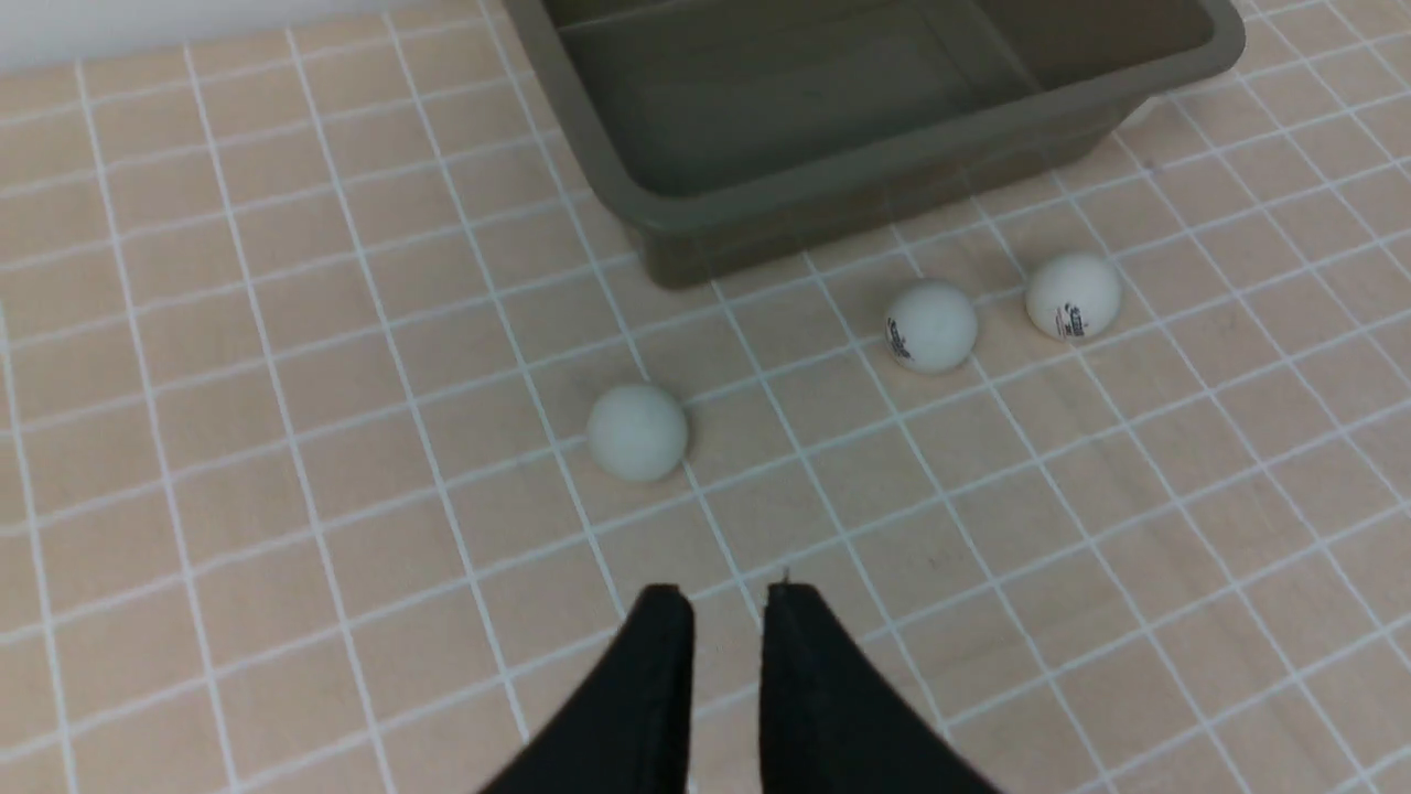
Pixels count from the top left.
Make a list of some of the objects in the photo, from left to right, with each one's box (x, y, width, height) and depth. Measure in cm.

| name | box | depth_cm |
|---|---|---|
| dark gray plastic bin | [504, 0, 741, 286] | 49.7 |
| white ball | [586, 384, 103, 99] | 38.4 |
| white ball | [884, 280, 94, 94] | 41.7 |
| white ball | [1025, 254, 97, 87] | 43.3 |

